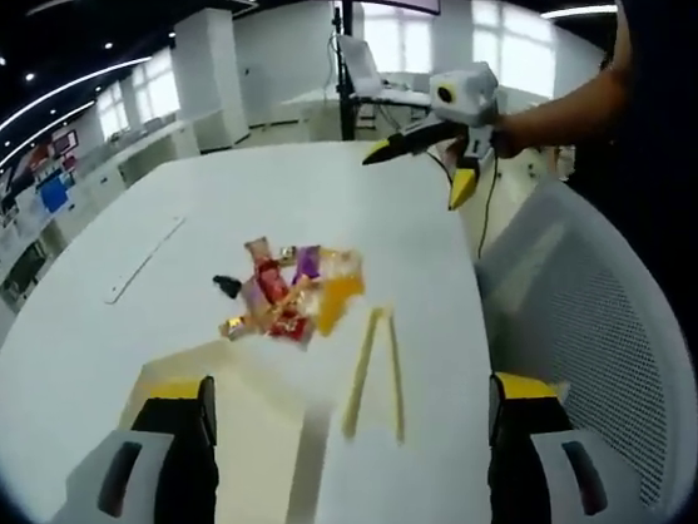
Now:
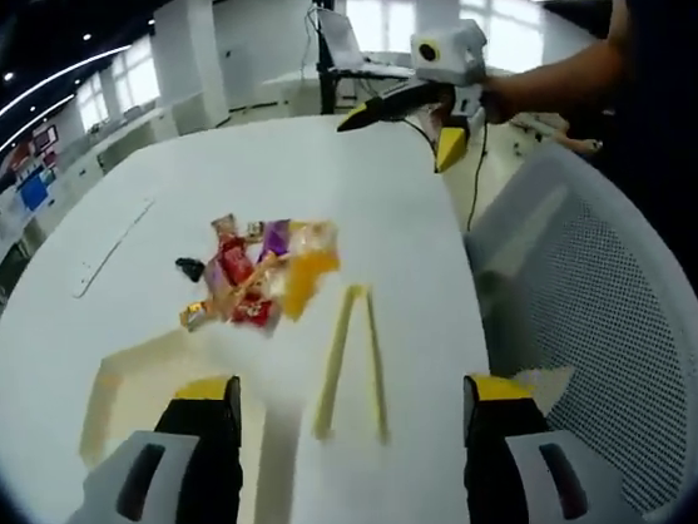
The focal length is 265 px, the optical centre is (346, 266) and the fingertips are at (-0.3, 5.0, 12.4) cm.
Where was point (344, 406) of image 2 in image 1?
[368, 412]
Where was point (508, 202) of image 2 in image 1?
[513, 236]
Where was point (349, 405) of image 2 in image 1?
[372, 412]
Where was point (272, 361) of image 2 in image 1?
[306, 371]
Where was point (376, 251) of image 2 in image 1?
[397, 277]
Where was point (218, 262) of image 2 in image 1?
[257, 282]
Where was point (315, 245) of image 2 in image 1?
[343, 270]
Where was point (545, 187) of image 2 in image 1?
[547, 221]
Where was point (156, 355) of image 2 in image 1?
[197, 362]
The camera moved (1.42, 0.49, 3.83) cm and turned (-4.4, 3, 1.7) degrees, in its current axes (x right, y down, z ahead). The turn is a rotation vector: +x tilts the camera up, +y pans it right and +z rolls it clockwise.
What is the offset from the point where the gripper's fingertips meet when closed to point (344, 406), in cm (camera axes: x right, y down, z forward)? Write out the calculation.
Same point in image 1: (368, 412)
Lens distortion: too large to triangulate
Estimated depth ≈ 18.8 cm
Right of the camera ≈ -0.2 cm
Down from the camera ≈ 11.1 cm
Offset = (right, down, depth) - fingertips = (-0.2, 11.1, 18.8) - (-0.3, 5.0, 12.4) = (0.1, 6.1, 6.4) cm
Between the fingers? no
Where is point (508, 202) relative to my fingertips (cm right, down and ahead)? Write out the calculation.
Same point in image 1: (513, 236)
Lens distortion: too large to triangulate
Estimated depth ≈ 26.1 cm
Right of the camera ≈ 18.8 cm
Down from the camera ≈ -7.4 cm
Offset = (right, down, depth) - fingertips = (18.8, -7.4, 26.1) - (-0.3, 5.0, 12.4) = (19.1, -12.4, 13.7) cm
Between the fingers? no
